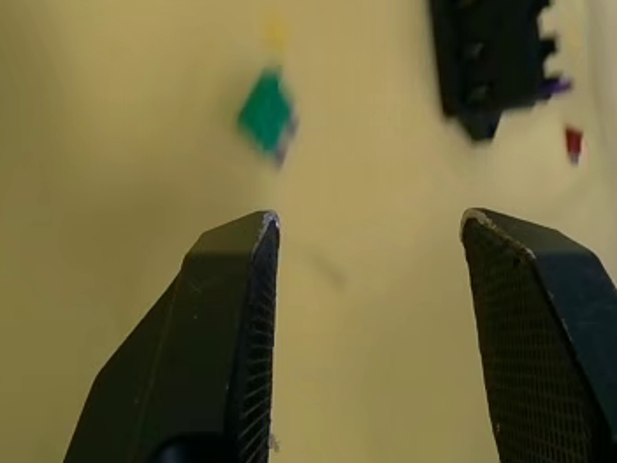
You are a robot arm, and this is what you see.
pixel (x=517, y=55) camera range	10 inches
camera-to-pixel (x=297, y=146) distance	7 inches
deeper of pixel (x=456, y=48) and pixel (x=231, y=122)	Pixel (x=456, y=48)
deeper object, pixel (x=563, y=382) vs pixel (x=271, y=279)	Pixel (x=271, y=279)
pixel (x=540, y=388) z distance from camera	3 inches
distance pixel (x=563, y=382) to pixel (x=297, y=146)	4 inches
